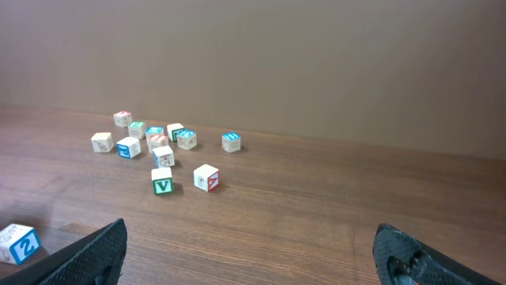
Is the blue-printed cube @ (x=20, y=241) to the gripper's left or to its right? left
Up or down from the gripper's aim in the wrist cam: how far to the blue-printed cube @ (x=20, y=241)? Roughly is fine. down 14 cm
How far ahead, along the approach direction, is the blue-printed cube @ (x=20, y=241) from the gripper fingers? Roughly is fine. 13 cm
